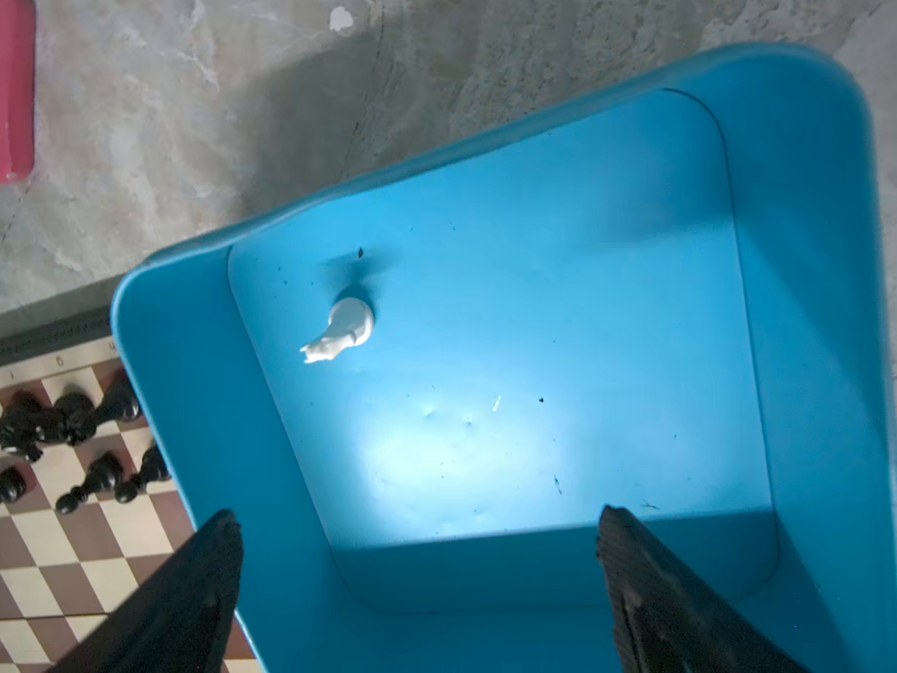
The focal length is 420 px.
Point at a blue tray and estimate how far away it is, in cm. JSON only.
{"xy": [815, 248], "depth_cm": 9.9}
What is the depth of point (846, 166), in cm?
8.4
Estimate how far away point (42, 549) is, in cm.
22.4
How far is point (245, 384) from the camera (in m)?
0.172
